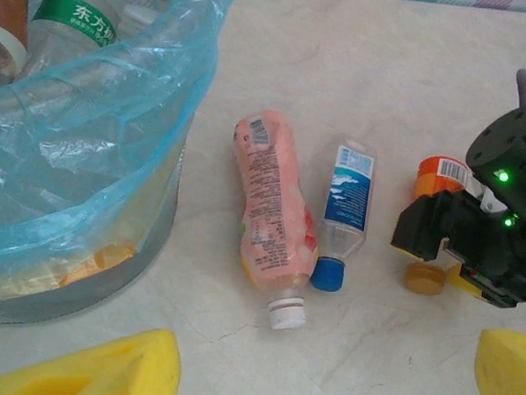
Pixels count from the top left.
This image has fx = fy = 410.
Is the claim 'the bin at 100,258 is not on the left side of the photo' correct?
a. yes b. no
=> b
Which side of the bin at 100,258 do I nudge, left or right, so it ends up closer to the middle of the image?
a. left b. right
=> a
